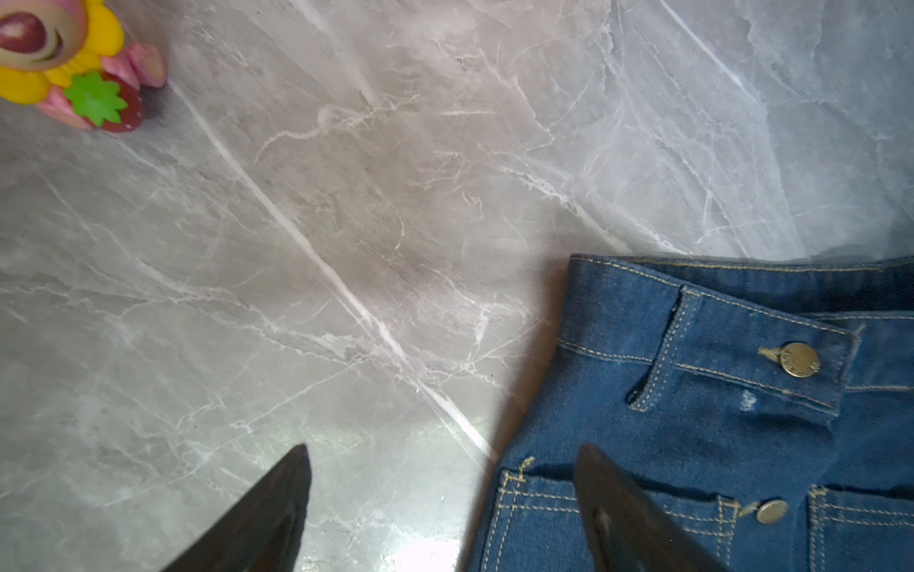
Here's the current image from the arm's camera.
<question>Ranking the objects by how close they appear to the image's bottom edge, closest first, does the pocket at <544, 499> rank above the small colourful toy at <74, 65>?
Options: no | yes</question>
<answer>yes</answer>
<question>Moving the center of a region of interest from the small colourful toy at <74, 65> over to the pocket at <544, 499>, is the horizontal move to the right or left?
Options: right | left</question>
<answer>right</answer>
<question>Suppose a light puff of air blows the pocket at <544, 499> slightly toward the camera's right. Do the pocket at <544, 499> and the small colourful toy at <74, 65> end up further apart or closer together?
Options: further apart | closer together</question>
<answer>further apart</answer>
